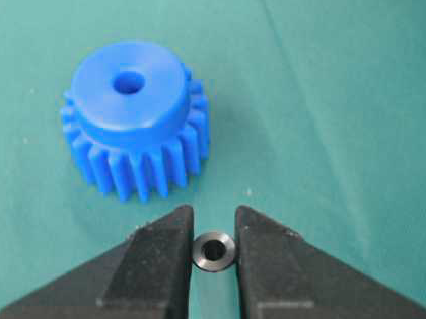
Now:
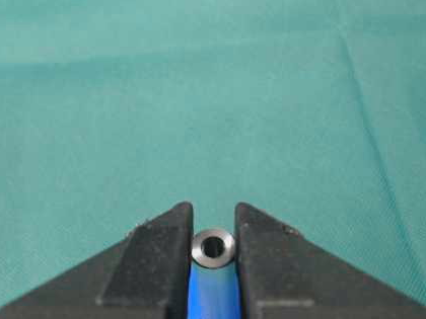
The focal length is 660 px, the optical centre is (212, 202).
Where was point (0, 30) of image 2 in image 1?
out of view
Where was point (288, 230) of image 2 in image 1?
on the gripper
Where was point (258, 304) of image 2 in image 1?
on the gripper
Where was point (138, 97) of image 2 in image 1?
out of view
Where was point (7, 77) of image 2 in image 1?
out of view
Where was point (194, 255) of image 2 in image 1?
moved
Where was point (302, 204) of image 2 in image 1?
[203, 32]
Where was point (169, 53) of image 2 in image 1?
out of view
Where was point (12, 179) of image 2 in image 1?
out of view
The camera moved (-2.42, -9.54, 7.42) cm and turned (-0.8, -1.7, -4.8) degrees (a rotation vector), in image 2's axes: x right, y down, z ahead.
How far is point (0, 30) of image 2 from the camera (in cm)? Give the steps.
Same point in image 1: out of view, so can't triangulate
Depth ~ 32.8 cm
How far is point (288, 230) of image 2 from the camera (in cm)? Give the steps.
Same point in image 1: it moves with the camera, so can't triangulate
Depth ~ 13.2 cm
